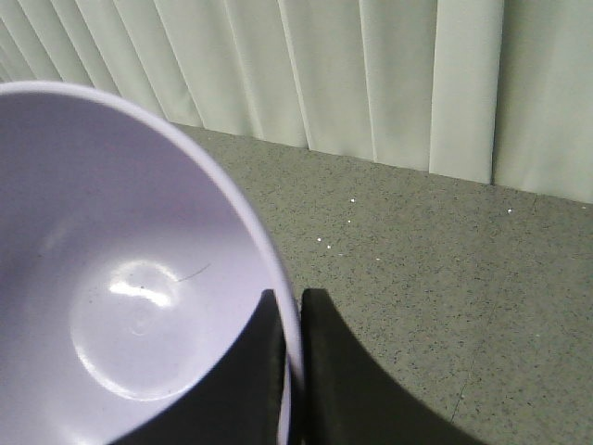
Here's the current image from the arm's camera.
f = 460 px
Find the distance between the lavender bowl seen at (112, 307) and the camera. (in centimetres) Around 17.0 cm
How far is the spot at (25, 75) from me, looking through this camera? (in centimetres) Around 121.0 cm
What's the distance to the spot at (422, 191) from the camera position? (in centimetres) Around 70.2 cm
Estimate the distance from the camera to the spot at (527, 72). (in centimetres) Around 57.6 cm
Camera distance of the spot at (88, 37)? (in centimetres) Around 98.9 cm
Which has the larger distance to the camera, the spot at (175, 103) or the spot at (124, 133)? The spot at (175, 103)
